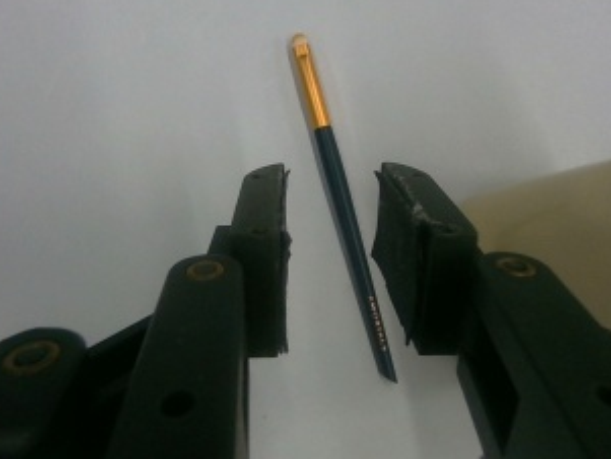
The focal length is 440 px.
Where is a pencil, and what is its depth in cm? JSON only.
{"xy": [340, 185], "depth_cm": 18.4}
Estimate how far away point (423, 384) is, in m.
0.189
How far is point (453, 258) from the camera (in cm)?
7.5
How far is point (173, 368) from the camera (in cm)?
5.4
